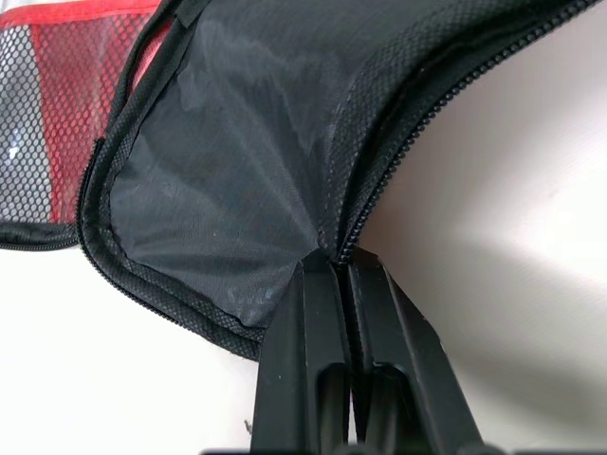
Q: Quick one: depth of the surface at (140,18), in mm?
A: I'd say 167 millimetres.
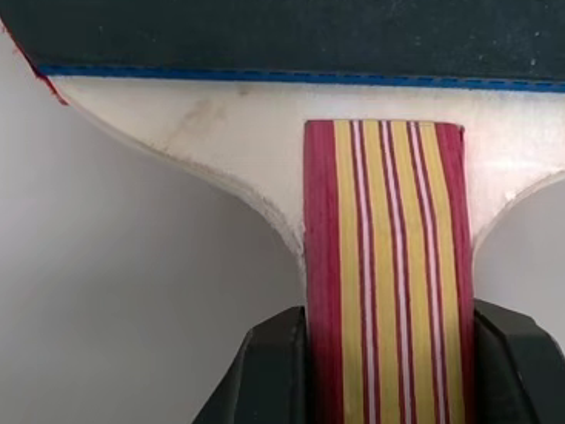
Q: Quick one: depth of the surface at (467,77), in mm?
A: I'd say 100 millimetres.
